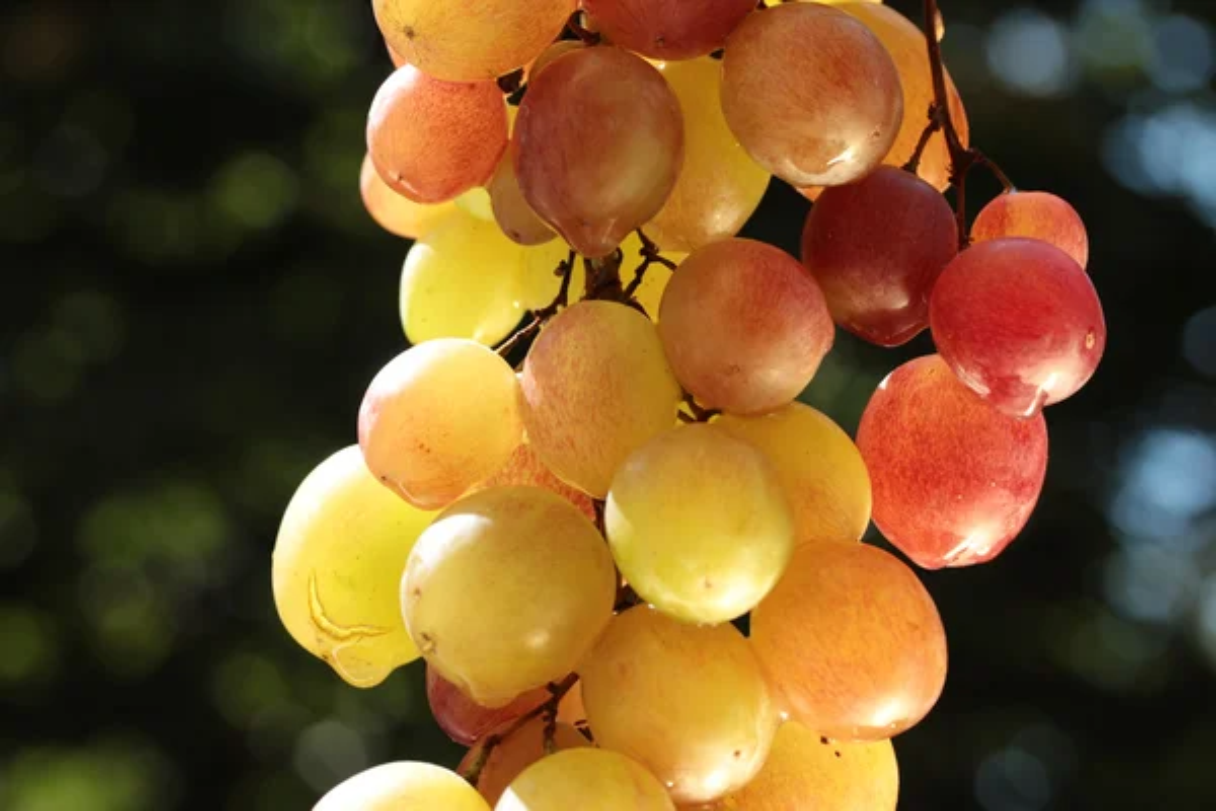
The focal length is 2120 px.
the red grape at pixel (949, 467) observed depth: 21.2 cm
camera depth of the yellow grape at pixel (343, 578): 21.7 cm
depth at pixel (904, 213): 20.9 cm
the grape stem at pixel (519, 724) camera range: 21.1 cm
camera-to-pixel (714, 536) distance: 19.1 cm
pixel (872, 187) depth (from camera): 21.0 cm
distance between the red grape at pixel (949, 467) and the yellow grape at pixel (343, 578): 6.2 cm
